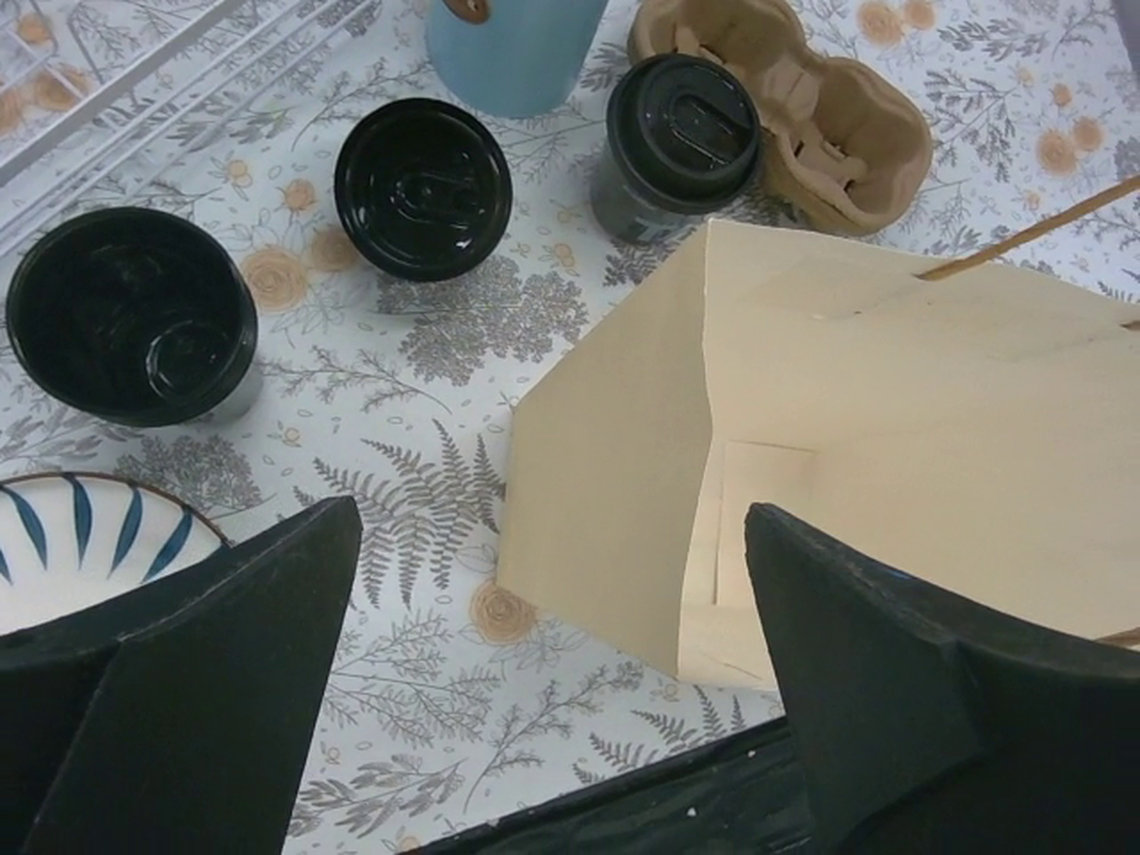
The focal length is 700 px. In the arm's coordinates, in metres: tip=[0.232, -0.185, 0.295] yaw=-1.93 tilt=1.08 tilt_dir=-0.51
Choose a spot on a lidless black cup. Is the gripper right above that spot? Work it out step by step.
Lidless black cup: at (132, 316)
Where the gripper would land: (431, 548)
Gap right in the image ≈ -0.154 m
Gap up in the image ≈ 0.109 m
Image right, in the arm's axes = (cos(yaw), sin(yaw)) = (cos(-1.93), sin(-1.93)) = (-0.352, -0.936)
Image up, in the arm's axes = (-sin(yaw), cos(yaw)) = (0.936, -0.352)
Move = gap right · image right + gap up · image up = -0.154 · (-0.352, -0.936) + 0.109 · (0.936, -0.352) = (0.156, 0.106) m
Goal = tip + move = (0.232, -0.185) + (0.156, 0.106) = (0.388, -0.079) m
Length of the move = √(0.156² + 0.106²) = 0.189 m
Lined up (within 0.02 m)? 0.189 ≥ 0.02, so no
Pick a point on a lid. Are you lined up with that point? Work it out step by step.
Lid: at (421, 170)
Where the gripper would land: (431, 548)
Gap right in the image ≈ -0.020 m
Gap up in the image ≈ 0.192 m
Image right, in the arm's axes = (cos(yaw), sin(yaw)) = (cos(-1.93), sin(-1.93)) = (-0.352, -0.936)
Image up, in the arm's axes = (-sin(yaw), cos(yaw)) = (0.936, -0.352)
Move = gap right · image right + gap up · image up = -0.020 · (-0.352, -0.936) + 0.192 · (0.936, -0.352) = (0.187, -0.049) m
Goal = tip + move = (0.232, -0.185) + (0.187, -0.049) = (0.419, -0.234) m
Length of the move = √(0.187² + (-0.049)²) = 0.193 m
Lined up (within 0.02 m)? 0.193 ≥ 0.02, so no
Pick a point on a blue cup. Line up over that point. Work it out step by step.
Blue cup: at (508, 54)
Where the gripper would land: (431, 548)
Gap right in the image ≈ 0.028 m
Gap up in the image ≈ 0.281 m
Image right, in the arm's axes = (cos(yaw), sin(yaw)) = (cos(-1.93), sin(-1.93)) = (-0.352, -0.936)
Image up, in the arm's axes = (-sin(yaw), cos(yaw)) = (0.936, -0.352)
Move = gap right · image right + gap up · image up = 0.028 · (-0.352, -0.936) + 0.281 · (0.936, -0.352) = (0.253, -0.125) m
Goal = tip + move = (0.232, -0.185) + (0.253, -0.125) = (0.485, -0.310) m
Length of the move = √(0.253² + (-0.125)²) = 0.282 m
Lined up already (within 0.02 m)? 0.282 ≥ 0.02, so no
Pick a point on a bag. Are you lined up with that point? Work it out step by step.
Bag: at (948, 426)
Where the gripper would land: (431, 548)
Gap right in the image ≈ 0.236 m
Gap up in the image ≈ 0.057 m
Image right, in the arm's axes = (cos(yaw), sin(yaw)) = (cos(-1.93), sin(-1.93)) = (-0.352, -0.936)
Image up, in the arm's axes = (-sin(yaw), cos(yaw)) = (0.936, -0.352)
Move = gap right · image right + gap up · image up = 0.236 · (-0.352, -0.936) + 0.057 · (0.936, -0.352) = (-0.030, -0.241) m
Goal = tip + move = (0.232, -0.185) + (-0.030, -0.241) = (0.202, -0.426) m
Length of the move = √((-0.030)² + (-0.241)²) = 0.243 m
Lined up (within 0.02 m)? 0.243 ≥ 0.02, so no
